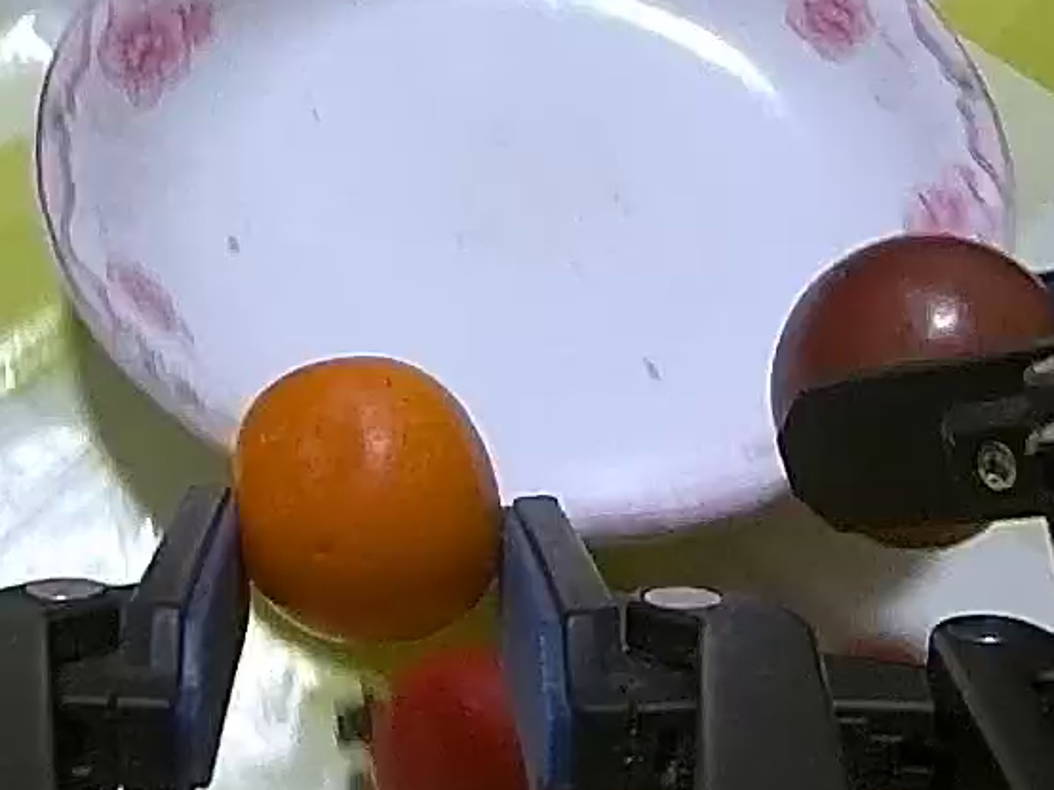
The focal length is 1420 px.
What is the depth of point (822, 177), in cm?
28.0
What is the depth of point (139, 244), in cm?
25.7
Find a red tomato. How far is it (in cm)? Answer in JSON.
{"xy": [451, 775], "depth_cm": 18.4}
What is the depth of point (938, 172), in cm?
26.0
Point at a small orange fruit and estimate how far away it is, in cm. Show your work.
Pixel: (366, 501)
Opposite edges: (345, 358), (386, 640)
Size in pixels = √((386 − 345)² + (640 − 358)²) = 285 px
Actual size ≈ 3.0 cm
Depth = focal length × actual size / size in pixels = 1420 × 3.0 / 285 = 14.9 cm
